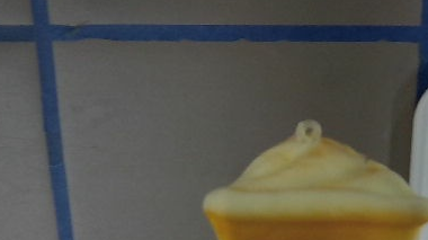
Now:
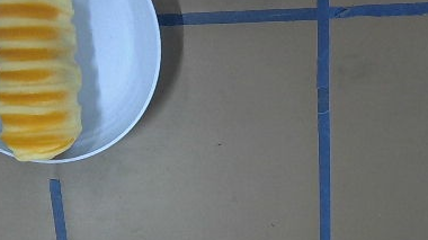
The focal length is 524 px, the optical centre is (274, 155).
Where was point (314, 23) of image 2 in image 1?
[32, 45]
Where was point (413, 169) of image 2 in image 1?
[182, 239]
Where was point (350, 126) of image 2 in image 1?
[94, 184]
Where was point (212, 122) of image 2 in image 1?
out of view
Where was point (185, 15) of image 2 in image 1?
out of view
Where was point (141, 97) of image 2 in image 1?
out of view
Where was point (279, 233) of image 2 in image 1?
out of view
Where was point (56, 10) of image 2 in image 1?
out of view
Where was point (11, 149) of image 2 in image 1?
out of view
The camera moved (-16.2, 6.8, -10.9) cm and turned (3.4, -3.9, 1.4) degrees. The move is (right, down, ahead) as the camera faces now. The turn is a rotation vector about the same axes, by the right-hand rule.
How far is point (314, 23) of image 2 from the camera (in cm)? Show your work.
Match in image 1: (32, 45)
Lens distortion: small
Corrected for the turn = (32, 45) rotated by (-3.4, 3.9, -1.4) degrees = (74, 85)
Shift in x = 74 − 314 = -240 px
Pixels from centre = 74 − 274 = -200 px
Depth = (focal length × move right − pixels from centre × move ahead) ÷ shift = (524 × (-16.2) − (-200) × (-10.9)) ÷ (-240) = (-8488.8 − 2180) ÷ (-240) = -10668.8 ÷ (-240) = 44.5 cm
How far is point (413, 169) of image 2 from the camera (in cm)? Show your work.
Match in image 1: (182, 239)
Lens distortion: small
Corrected for the turn = (182, 239) rotated by (-3.4, 3.9, -1.4) degrees = (220, 272)
Shift in x = 220 − 413 = -193 px
Pixels from centre = 220 − 274 = -54 px
Depth = (focal length × move right − pixels from centre × move ahead) ÷ shift = (524 × (-16.2) − (-54) × (-10.9)) ÷ (-193) = (-8488.8 − 588.6) ÷ (-193) = -9077.4 ÷ (-193) = 47.0 cm
